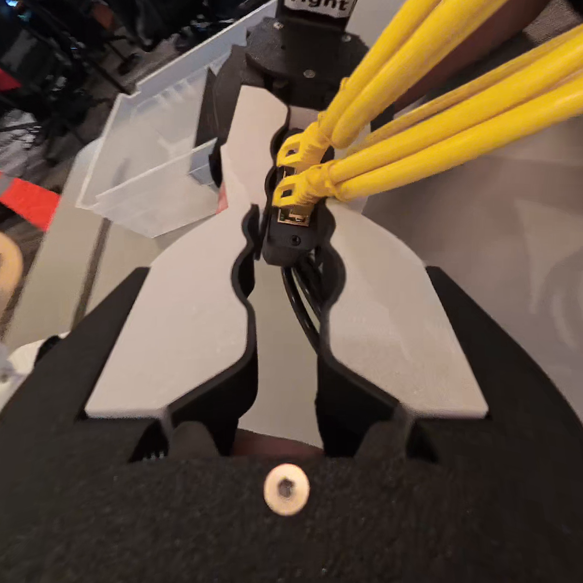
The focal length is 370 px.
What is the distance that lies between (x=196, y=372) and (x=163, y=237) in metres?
0.447

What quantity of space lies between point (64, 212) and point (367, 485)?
2.471ft

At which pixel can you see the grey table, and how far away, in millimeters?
[568, 316], 239 millimeters

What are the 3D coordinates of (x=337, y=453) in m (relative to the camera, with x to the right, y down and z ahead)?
(0.031, 0.106, 0.277)

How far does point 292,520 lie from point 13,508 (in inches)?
1.50

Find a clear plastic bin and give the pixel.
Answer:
(147, 172)

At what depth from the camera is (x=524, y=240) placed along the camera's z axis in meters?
0.266

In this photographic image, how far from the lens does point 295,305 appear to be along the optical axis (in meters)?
0.182

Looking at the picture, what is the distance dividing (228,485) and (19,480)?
0.031 metres

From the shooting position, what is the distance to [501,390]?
6.9cm

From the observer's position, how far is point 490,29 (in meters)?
0.307

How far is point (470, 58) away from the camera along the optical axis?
32.4 cm

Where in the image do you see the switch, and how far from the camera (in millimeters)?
(291, 244), 139 millimeters

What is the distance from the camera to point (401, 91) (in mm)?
81

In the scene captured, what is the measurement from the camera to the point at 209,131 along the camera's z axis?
417 mm

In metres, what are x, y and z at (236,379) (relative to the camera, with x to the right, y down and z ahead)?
(-0.010, 0.015, 0.073)

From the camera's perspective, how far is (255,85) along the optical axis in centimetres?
18.0
